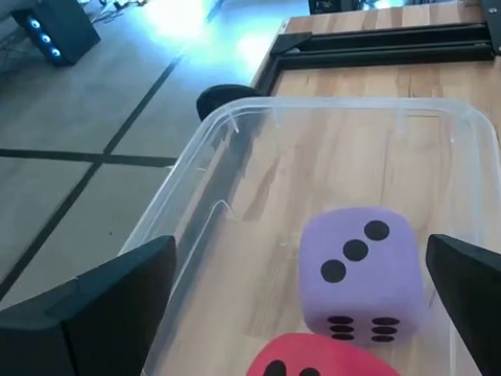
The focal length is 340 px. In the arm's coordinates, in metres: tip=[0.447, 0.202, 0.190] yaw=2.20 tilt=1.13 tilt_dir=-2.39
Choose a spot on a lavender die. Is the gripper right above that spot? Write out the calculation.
Lavender die: pixel (363, 266)
Going straight down, the gripper lands at: (343, 359)
Offset right in the picture: about 0.020 m
Offset up in the picture: about 0.055 m
Picture right, in the arm's axes = (cos(yaw), sin(yaw)) = (cos(2.20), sin(2.20)) = (-0.589, 0.808)
Picture up, in the arm's axes = (-sin(yaw), cos(yaw)) = (-0.808, -0.589)
Move = offset right * picture right + offset up * picture up = 0.020 * (-0.589, 0.808) + 0.055 * (-0.808, -0.589) = (-0.056, -0.016) m
Target = tip + move = (0.447, 0.202) + (-0.056, -0.016) = (0.391, 0.186) m
Distance to move = sqrt((-0.056)^2 + (-0.016)^2) = 0.058 m
Lined up (within 0.02 m)? 0.058 >= 0.02, so no
